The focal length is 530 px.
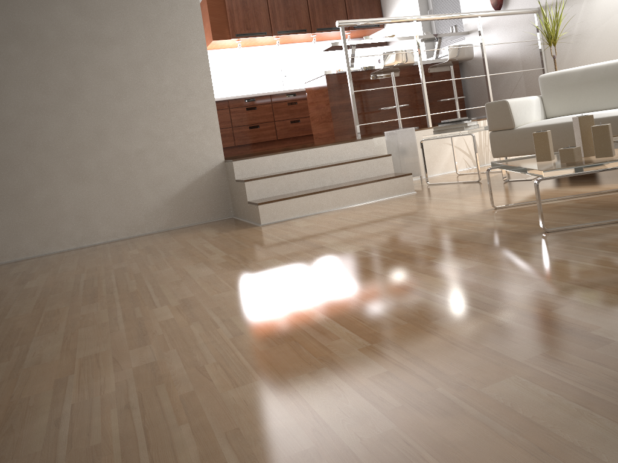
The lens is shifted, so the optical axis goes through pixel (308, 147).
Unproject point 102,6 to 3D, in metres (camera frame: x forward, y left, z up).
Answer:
(3.87, 1.51, 1.03)

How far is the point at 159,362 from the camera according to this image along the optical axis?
139 cm

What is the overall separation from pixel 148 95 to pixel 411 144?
7.06ft

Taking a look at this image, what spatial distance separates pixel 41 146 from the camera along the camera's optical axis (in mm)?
3676

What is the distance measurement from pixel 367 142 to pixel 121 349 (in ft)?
10.1

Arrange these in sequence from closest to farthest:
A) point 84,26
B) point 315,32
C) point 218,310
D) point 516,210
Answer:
point 218,310 < point 516,210 < point 84,26 < point 315,32

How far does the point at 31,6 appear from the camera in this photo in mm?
3694

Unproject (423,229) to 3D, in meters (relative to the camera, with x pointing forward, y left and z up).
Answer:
(2.56, -0.56, -0.40)

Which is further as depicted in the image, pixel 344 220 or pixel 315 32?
pixel 315 32

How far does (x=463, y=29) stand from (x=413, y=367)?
20.4 feet

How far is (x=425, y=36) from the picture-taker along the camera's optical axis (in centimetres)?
624

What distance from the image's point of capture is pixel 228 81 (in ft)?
25.9

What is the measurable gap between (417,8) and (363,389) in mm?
6883

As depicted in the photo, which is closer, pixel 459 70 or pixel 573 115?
pixel 573 115

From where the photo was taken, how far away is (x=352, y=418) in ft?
3.18

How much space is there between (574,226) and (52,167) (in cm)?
327

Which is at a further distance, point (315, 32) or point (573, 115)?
point (315, 32)

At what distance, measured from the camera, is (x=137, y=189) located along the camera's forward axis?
391 centimetres

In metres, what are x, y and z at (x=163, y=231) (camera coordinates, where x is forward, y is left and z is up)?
(3.93, 1.08, -0.63)

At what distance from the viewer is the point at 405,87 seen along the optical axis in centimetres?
631

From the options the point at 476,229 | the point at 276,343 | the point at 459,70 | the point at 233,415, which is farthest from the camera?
the point at 459,70

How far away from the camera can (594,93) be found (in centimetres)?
376

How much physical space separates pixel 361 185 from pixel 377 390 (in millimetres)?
2721
